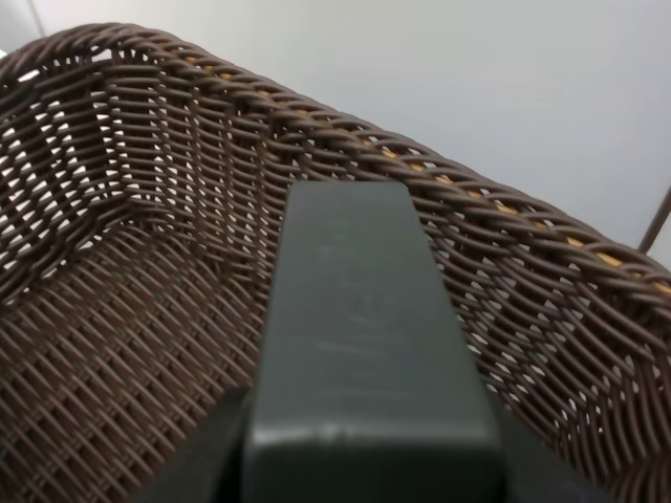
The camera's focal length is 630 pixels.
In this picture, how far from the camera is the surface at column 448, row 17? Approx. 313 millimetres.
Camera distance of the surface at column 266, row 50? Approx. 382 millimetres.
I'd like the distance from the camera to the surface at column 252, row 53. Approx. 389 millimetres.
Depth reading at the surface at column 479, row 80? Approx. 328 millimetres.
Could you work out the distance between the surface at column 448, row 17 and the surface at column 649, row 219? Approx. 148 millimetres.
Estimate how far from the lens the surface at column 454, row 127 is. Approx. 354 millimetres.
